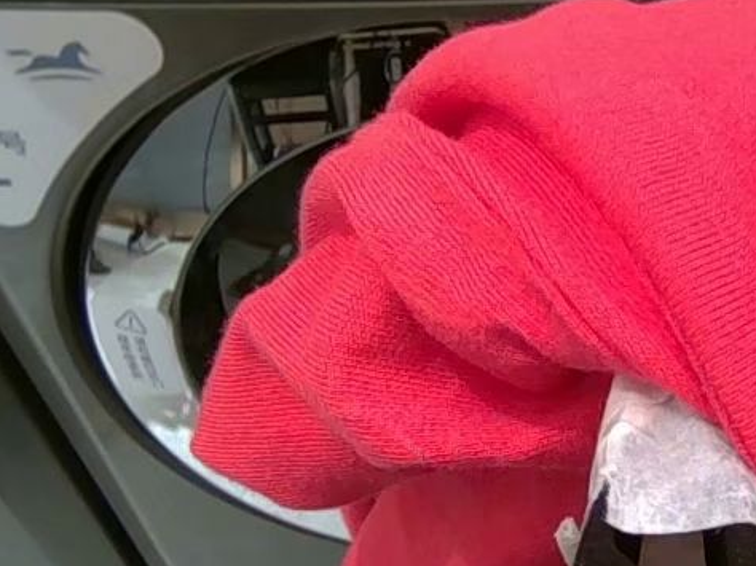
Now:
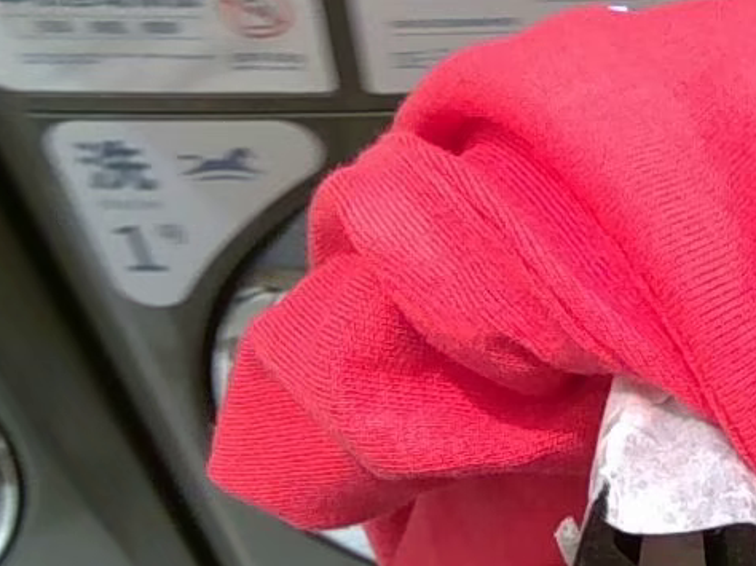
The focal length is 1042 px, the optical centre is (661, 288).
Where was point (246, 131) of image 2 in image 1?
[78, 23]
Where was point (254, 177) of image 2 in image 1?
[92, 77]
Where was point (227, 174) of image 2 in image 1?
[62, 73]
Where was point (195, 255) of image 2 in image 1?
[39, 168]
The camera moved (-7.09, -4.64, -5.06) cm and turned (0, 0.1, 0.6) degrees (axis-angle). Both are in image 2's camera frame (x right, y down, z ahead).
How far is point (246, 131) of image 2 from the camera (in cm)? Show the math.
Same point in image 1: (78, 23)
Lens distortion: small
With the camera's turn undone = (78, 23) rotated by (0, -0.1, -0.6) degrees = (73, 29)
Shift in x = 73 − 246 = -173 px
Pixels from centre = 73 − 661 = -588 px
Depth = (focal length × move right − pixels from centre × move ahead) ÷ shift = (1042 × (-7.09) − (-588) × (-5.06)) ÷ (-173) = (-7387.78 − 2975.28) ÷ (-173) = -10363.06 ÷ (-173) = 59.9 cm
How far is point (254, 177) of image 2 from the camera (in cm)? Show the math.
Same point in image 1: (92, 77)
Lens distortion: small
With the camera's turn undone = (92, 77) rotated by (0, -0.1, -0.6) degrees = (87, 83)
Shift in x = 87 − 254 = -167 px
Pixels from centre = 87 − 661 = -574 px
Depth = (focal length × move right − pixels from centre × move ahead) ÷ shift = (1042 × (-7.09) − (-574) × (-5.06)) ÷ (-167) = (-7387.78 − 2904.44) ÷ (-167) = -10292.22 ÷ (-167) = 61.6 cm
